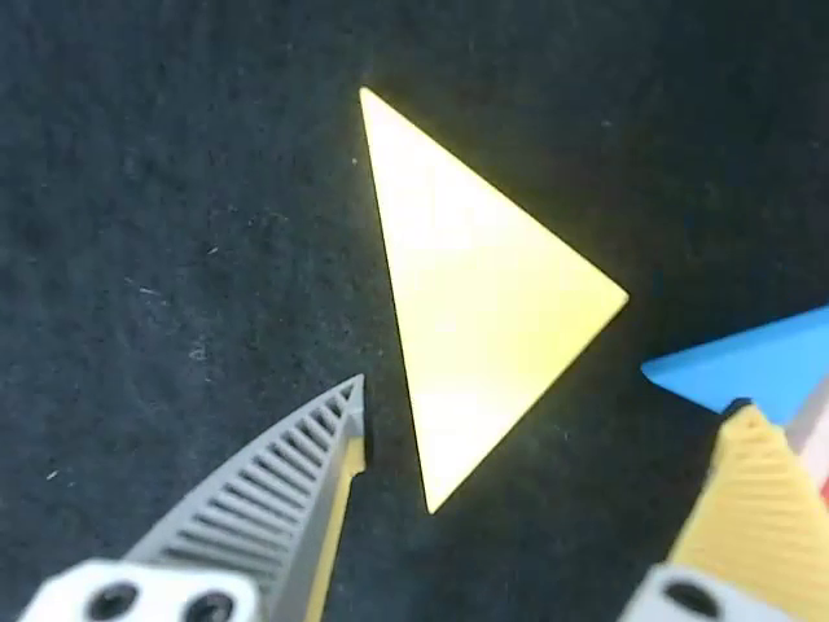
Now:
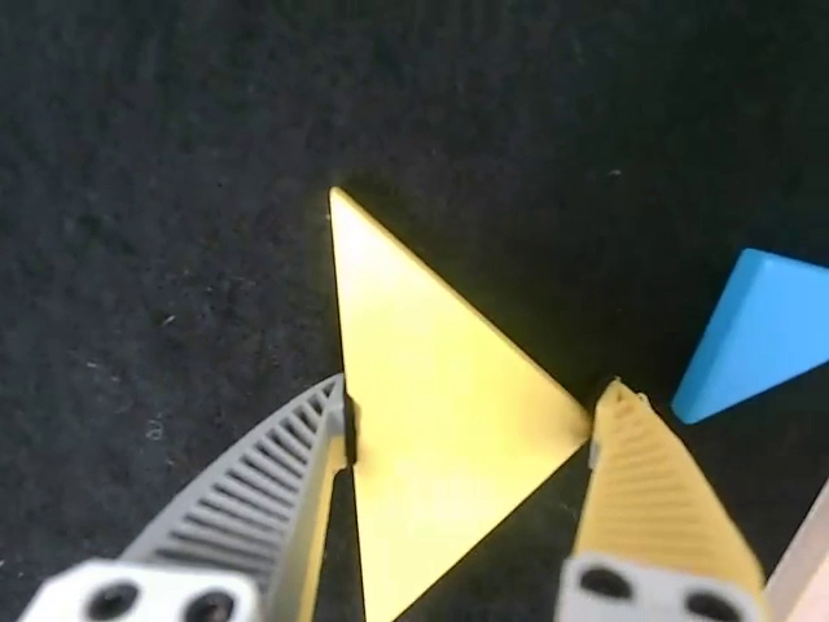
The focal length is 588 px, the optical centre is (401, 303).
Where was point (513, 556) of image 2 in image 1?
[511, 472]
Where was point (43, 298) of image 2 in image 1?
[103, 230]
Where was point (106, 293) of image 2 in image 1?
[159, 226]
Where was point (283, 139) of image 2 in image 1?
[317, 89]
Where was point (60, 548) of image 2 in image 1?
[108, 460]
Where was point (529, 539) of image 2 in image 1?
[525, 457]
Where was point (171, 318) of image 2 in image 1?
[215, 248]
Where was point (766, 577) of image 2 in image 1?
hidden
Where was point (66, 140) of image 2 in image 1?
[129, 88]
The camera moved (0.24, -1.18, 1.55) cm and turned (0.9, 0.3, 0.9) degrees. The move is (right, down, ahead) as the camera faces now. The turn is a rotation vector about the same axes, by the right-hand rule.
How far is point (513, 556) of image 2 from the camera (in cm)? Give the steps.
Match in image 1: (511, 472)
Lens distortion: small
Without the rotation = (511, 472) rotated by (-0.9, -0.3, -0.9) degrees = (511, 480)
Parallax in y = 480 - 556 = -76 px
Pixels from centre = 480 - 303 = 177 px
Depth = (focal length * move down - pixels from centre * move ahead) / parallax = (588 * (-1.18) - 177 * 1.55) / (-76) = (-693.84 - 274.35) / (-76) = -968.19 / (-76) = 12.7 cm
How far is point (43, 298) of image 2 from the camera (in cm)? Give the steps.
Match in image 1: (103, 230)
Lens distortion: small
Without the rotation = (103, 230) rotated by (-0.9, -0.3, -0.9) degrees = (99, 244)
Parallax in x = 99 - 43 = 56 px
Pixels from centre = 99 - 401 = -302 px
Depth = (focal length * move right - pixels from centre * move ahead) / parallax = (588 * 0.24 - (-302) * 1.55) / 56 = (141.12 - (-468.1)) / 56 = 609.22 / 56 = 10.9 cm
